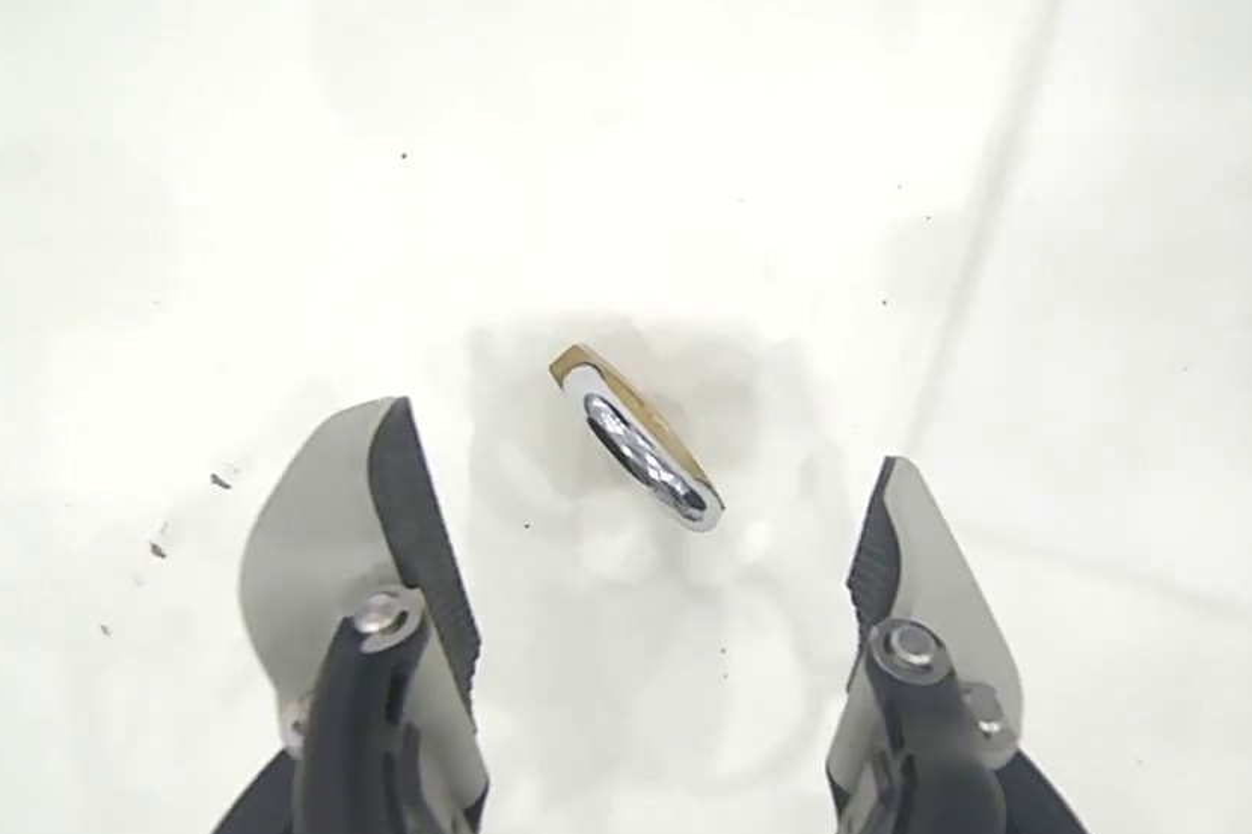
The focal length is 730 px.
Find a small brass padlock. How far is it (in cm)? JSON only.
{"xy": [632, 435], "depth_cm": 14.1}
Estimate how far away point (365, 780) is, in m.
0.072
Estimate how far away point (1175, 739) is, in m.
0.201
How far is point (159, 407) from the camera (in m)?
0.167
